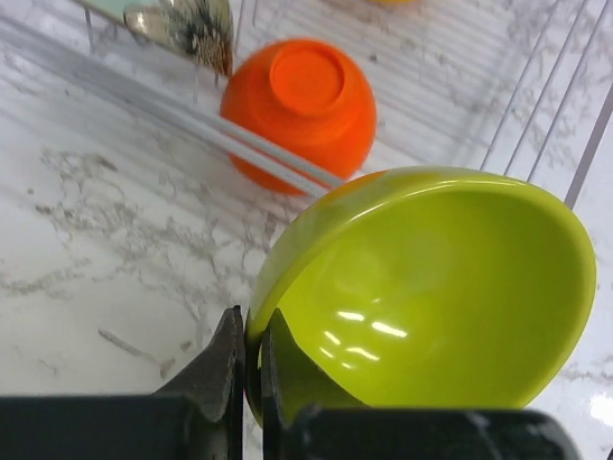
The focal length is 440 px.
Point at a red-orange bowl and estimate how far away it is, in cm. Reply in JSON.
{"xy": [305, 104], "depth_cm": 26.3}
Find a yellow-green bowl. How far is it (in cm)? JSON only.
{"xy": [434, 295], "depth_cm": 17.1}
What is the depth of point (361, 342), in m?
0.175
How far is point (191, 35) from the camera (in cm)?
23.8
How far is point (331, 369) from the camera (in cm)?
17.1
